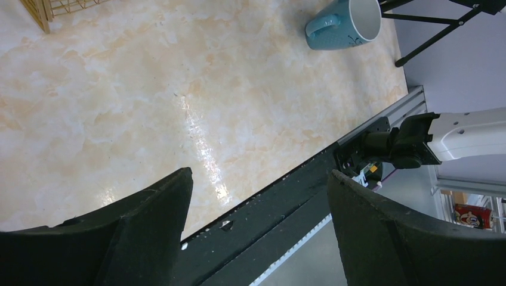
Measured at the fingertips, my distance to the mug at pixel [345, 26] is 13 inches.
